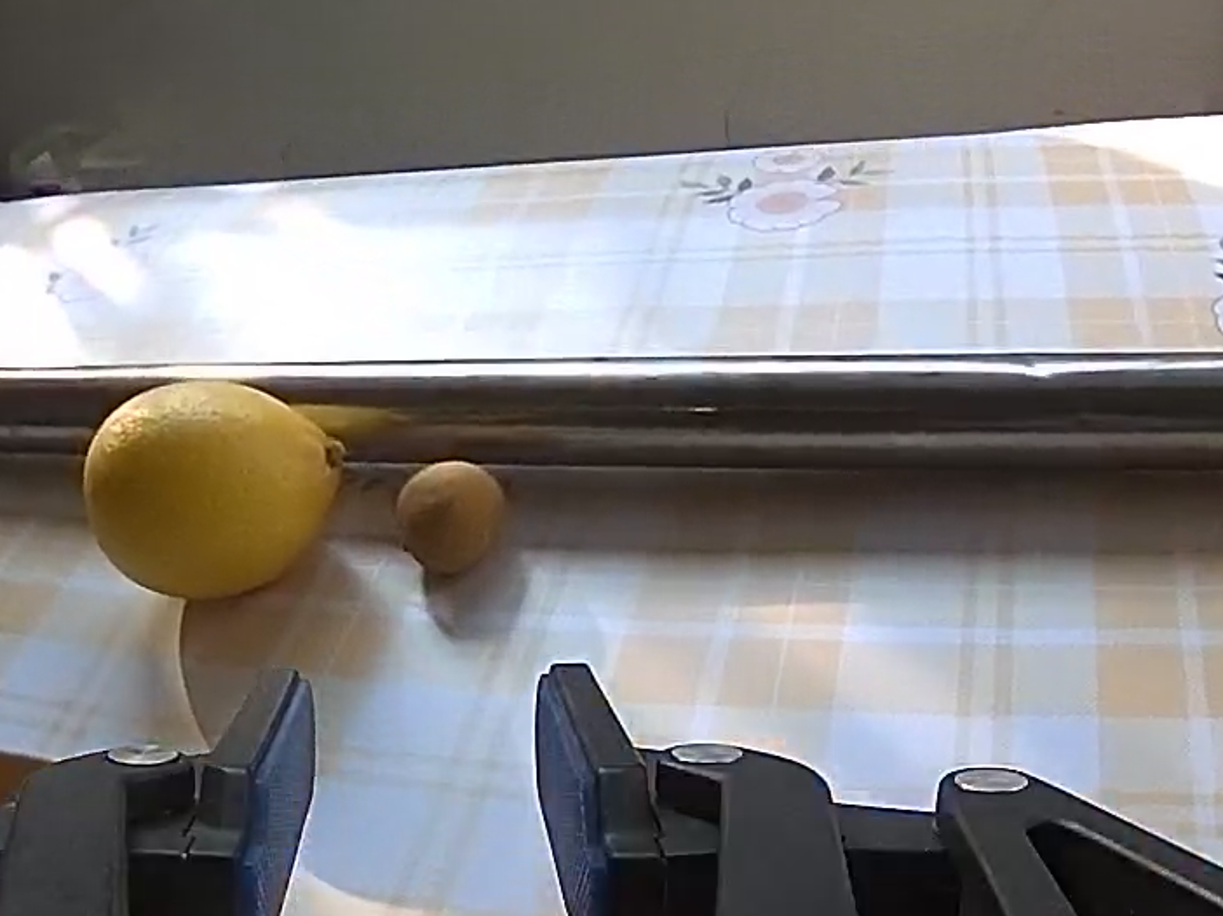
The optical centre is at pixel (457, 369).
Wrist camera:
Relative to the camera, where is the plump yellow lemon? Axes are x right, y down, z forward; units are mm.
(-50, 23, 307)
